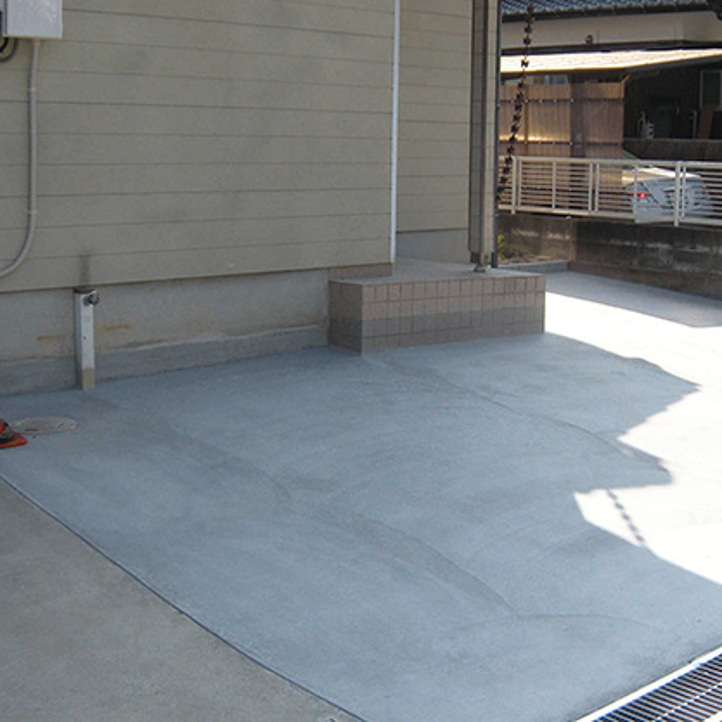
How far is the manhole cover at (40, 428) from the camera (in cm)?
562.9
